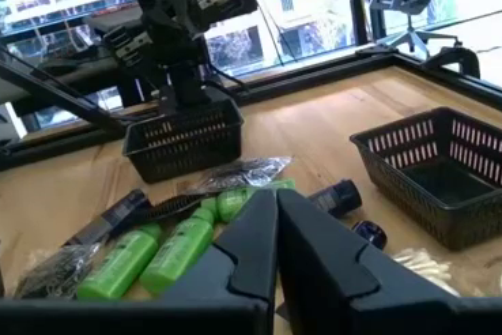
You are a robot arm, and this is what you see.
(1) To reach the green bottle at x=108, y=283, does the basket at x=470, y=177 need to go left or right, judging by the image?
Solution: left
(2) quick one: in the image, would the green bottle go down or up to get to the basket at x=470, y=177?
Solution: up
